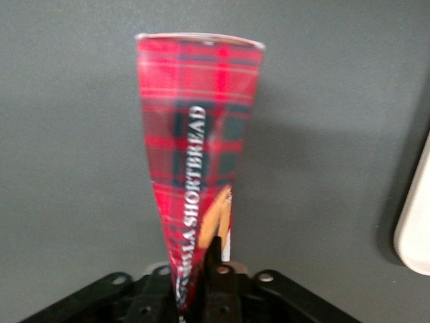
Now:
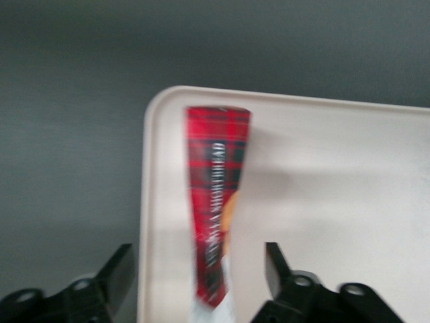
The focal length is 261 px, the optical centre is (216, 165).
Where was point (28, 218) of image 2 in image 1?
[285, 85]
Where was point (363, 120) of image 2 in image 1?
out of view
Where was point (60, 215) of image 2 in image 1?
[325, 86]
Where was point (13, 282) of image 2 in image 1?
[254, 168]
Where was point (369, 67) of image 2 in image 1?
out of view
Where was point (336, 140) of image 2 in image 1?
out of view
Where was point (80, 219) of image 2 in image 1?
[349, 94]
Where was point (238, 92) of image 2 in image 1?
out of view
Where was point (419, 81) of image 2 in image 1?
out of view
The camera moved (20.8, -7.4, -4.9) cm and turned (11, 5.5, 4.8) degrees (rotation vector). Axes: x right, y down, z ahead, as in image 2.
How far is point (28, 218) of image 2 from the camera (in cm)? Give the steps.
Match in image 1: (285, 85)
Lens distortion: small
Without the rotation = (285, 85) rotated by (-11, -5.5, -4.8) degrees = (252, 134)
Parallax in x = 252 - 28 = 224 px
Pixels from centre = 252 - 216 = 36 px
Depth = (focal length * move right - pixels from centre * move ahead) / parallax = (261 * 20.8 - 36 * (-4.9)) / 224 = (5428.8 - (-176.4)) / 224 = 5605.2 / 224 = 25.0 cm
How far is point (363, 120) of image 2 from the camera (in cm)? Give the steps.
Match in image 1: out of view, so can't triangulate
Depth ~ 28.4 cm
